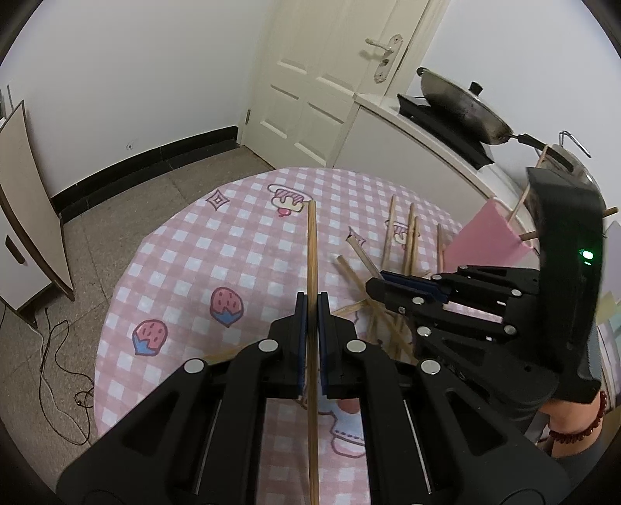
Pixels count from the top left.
Does the gap between the lens and the surface at column 482, row 324 exceed 0.04 metres? Answer: Yes
Need the farther of the surface at column 360, row 100 and the surface at column 356, row 378 from the camera. Answer: That's the surface at column 360, row 100.
Judge whether the surface at column 329, row 247 lies more than 0.11 metres away from the camera. Answer: Yes
The surface at column 459, row 120 further away than the surface at column 334, row 129? Answer: No
What depth would a depth sensor at the camera report for the surface at column 460, row 301? Answer: Approximately 0.146 metres.
What's the distance between the surface at column 460, row 301 and the surface at column 360, row 100? Answer: About 0.508 metres apart.
